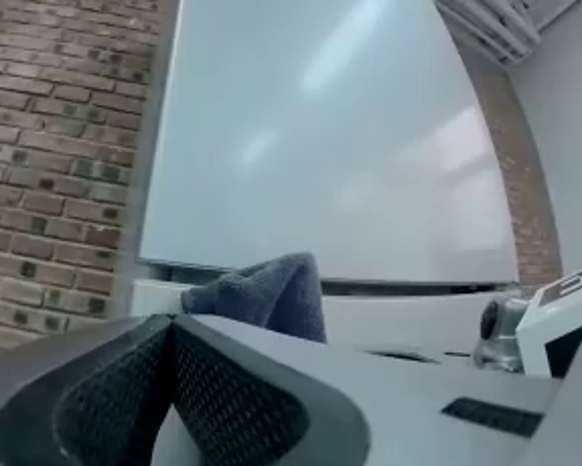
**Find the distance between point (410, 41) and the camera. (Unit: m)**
about 0.422 metres

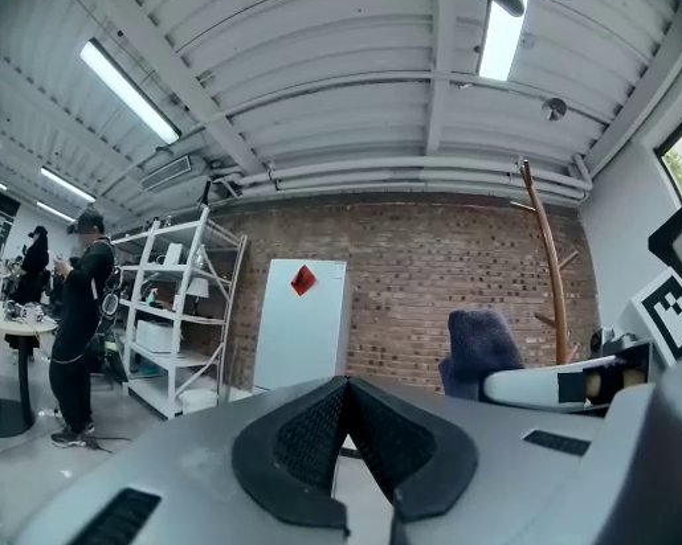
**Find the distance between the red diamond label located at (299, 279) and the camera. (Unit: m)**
about 1.241 metres

